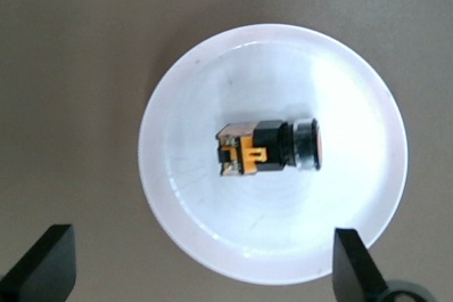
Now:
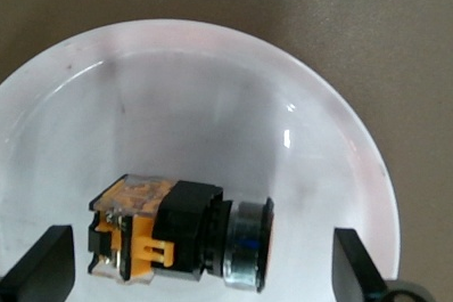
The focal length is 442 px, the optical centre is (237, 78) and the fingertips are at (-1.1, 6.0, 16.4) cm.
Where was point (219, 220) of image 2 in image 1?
[288, 133]
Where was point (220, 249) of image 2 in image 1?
[291, 147]
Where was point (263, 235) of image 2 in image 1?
[314, 137]
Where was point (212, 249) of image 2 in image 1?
[287, 147]
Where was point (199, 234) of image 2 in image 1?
[278, 141]
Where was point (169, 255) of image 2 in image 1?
[264, 155]
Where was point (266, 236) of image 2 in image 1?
[315, 138]
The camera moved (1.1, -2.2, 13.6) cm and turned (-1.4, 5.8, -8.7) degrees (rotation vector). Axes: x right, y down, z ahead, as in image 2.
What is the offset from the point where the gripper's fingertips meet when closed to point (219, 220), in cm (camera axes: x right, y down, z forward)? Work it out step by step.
In image 1: (288, 133)
Lens distortion: small
Corrected for the turn = (288, 133) rotated by (1.4, -5.8, 8.7) degrees = (235, 125)
Shift in y = 125 − 220 = -95 px
Pixels from centre = 125 − 78 = 47 px
Depth = (focal length × move down − pixels from centre × move ahead) ÷ shift = (442 × (-2.2) − 47 × 13.6) ÷ (-95) = (-972.4 − 639.2) ÷ (-95) = -1611.6 ÷ (-95) = 17.0 cm
Right of the camera = (x − centre x) × depth ÷ focal length = (219 − 237) × 17.0 ÷ 442 = -0.7 cm
Down from the camera = (y − centre y) × depth ÷ focal length = (220 − 78) × 17.0 ÷ 442 = 5.5 cm
Offset = (right, down, depth) − fingertips = (-0.7, 5.5, 17.0) − (-1.1, 6.0, 16.4) = (0.4, -0.5, 0.6) cm
Is that point where the fingertips would close? maybe
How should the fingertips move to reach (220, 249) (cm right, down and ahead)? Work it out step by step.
In image 1: (291, 147)
Lens distortion: small
Corrected for the turn = (291, 147) rotated by (1.4, -5.8, 8.7) degrees = (236, 140)
Shift in y = 140 − 249 = -109 px
Pixels from centre = 140 − 78 = 62 px
Depth = (focal length × move down − pixels from centre × move ahead) ÷ shift = (442 × (-2.2) − 62 × 13.6) ÷ (-109) = (-972.4 − 843.2) ÷ (-109) = -1815.6 ÷ (-109) = 16.7 cm
Right of the camera = (x − centre x) × depth ÷ focal length = (220 − 237) × 16.7 ÷ 442 = -0.6 cm
Down from the camera = (y − centre y) × depth ÷ focal length = (249 − 78) × 16.7 ÷ 442 = 6.5 cm
Offset = (right, down, depth) − fingertips = (-0.6, 6.5, 16.7) − (-1.1, 6.0, 16.4) = (0.5, 0.5, 0.3) cm
Is that point where the fingertips would close? yes
